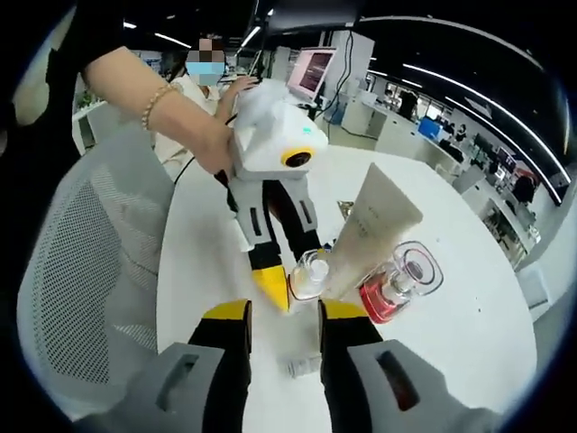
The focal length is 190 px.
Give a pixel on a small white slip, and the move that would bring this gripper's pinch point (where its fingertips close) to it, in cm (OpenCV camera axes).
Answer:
[302, 365], offset (0.7, 10.5, 3.2)

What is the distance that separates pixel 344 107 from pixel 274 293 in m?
4.074

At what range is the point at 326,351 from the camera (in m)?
0.065

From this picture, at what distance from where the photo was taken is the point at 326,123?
11.851 ft

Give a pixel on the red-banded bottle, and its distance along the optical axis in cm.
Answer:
[397,287], 10.4 cm

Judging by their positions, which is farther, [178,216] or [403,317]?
[178,216]

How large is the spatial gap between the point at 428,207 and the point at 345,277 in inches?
20.49

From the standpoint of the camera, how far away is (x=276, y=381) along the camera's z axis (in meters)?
0.155

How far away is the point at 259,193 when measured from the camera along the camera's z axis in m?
0.179

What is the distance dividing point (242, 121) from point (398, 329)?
32.8cm

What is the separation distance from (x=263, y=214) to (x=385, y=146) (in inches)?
118.51

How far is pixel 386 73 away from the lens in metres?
3.690

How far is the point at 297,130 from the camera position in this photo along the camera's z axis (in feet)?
0.446

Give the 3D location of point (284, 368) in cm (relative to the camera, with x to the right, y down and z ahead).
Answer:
(-0.1, 17.4, 16.9)

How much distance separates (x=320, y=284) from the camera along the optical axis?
0.143m

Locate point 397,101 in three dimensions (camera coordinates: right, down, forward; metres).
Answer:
(2.611, -2.715, 3.293)

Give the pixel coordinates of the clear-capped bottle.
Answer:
(311, 271)

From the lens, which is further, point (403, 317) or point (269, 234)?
point (403, 317)

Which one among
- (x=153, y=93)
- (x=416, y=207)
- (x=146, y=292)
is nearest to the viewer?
(x=416, y=207)

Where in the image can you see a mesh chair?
(81, 271)

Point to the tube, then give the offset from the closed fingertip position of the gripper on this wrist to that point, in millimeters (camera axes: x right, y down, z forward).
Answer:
(371,225), offset (54, -49, 6)

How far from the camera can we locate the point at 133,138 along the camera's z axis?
246 millimetres
